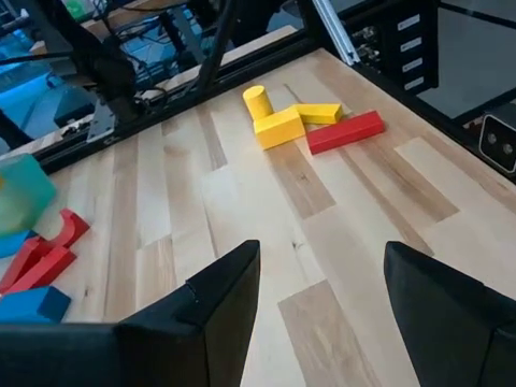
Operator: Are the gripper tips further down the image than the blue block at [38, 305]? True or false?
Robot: False.
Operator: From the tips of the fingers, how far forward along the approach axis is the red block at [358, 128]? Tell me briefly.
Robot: 31.1 cm from the fingertips.
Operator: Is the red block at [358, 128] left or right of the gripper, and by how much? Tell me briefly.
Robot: Roughly 6.5 cm to the right for the red block at [358, 128].
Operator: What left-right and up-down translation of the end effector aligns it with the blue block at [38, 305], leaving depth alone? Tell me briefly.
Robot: 25.9 cm to the left and 15.8 cm down, roughly.
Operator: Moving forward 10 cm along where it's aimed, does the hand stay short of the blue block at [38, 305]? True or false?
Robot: True
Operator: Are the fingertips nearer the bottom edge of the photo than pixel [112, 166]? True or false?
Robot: True.
